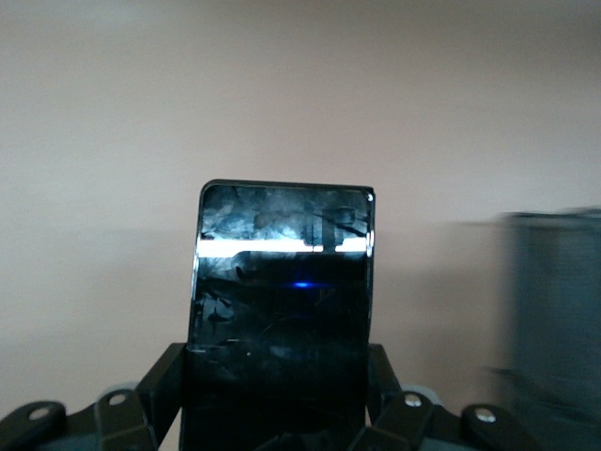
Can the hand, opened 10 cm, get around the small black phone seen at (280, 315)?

Yes

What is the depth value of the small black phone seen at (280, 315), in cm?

About 14.6 cm

